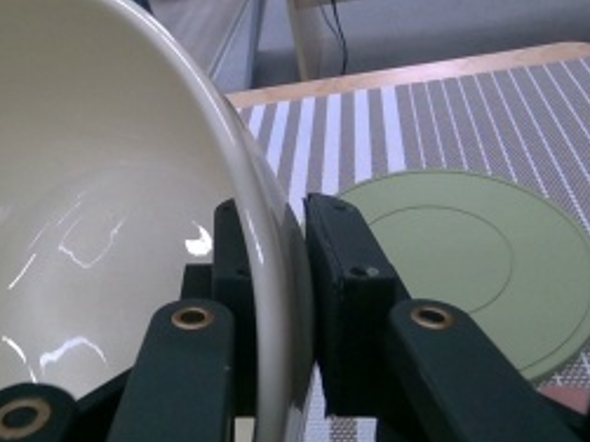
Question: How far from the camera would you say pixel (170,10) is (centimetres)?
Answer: 284 centimetres

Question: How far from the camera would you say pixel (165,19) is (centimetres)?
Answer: 274 centimetres

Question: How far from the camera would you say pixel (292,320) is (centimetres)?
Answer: 8 centimetres

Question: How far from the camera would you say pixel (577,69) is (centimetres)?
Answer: 41 centimetres

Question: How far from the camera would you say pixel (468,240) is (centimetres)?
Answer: 29 centimetres

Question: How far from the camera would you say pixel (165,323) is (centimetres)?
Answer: 7 centimetres

